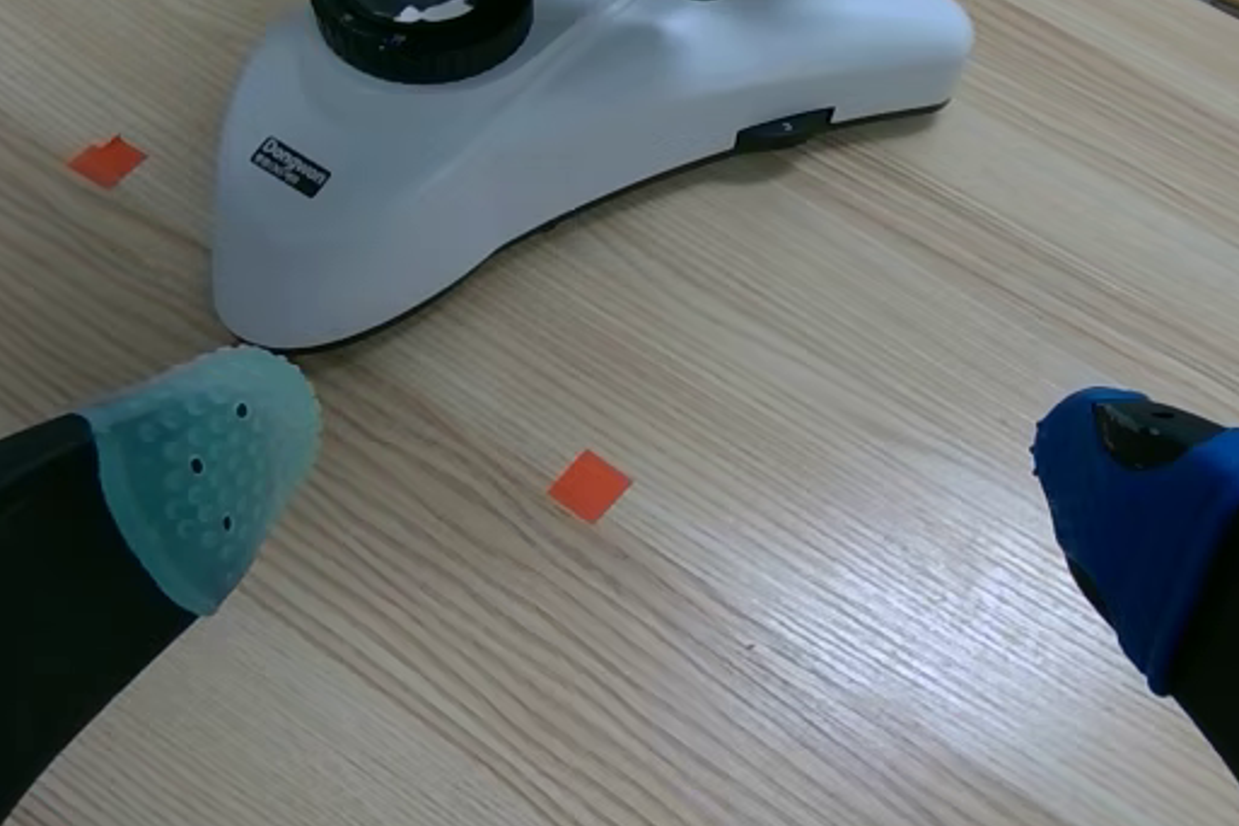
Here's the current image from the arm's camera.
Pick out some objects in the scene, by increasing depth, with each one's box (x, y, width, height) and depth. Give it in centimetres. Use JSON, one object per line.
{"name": "orange tape square", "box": [548, 449, 85, 75], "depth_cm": 30.4}
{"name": "orange tape square", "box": [68, 135, 79, 53], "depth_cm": 33.5}

